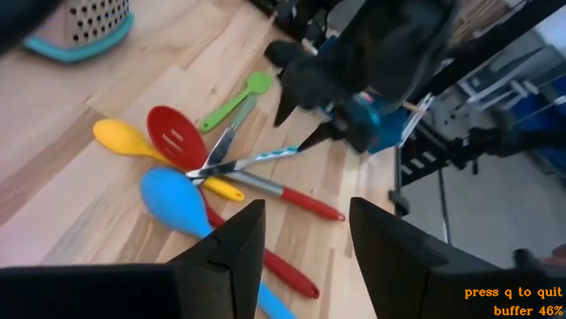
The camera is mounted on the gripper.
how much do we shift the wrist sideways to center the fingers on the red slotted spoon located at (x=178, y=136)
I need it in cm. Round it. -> 15 to the left
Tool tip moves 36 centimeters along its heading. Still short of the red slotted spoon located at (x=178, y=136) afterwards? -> no
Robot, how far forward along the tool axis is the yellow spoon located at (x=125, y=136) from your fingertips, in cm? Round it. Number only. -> 24
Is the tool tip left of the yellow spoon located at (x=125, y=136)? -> no
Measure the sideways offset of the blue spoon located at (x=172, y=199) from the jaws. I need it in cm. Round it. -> 14 to the left
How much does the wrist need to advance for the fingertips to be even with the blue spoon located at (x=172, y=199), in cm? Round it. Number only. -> 20
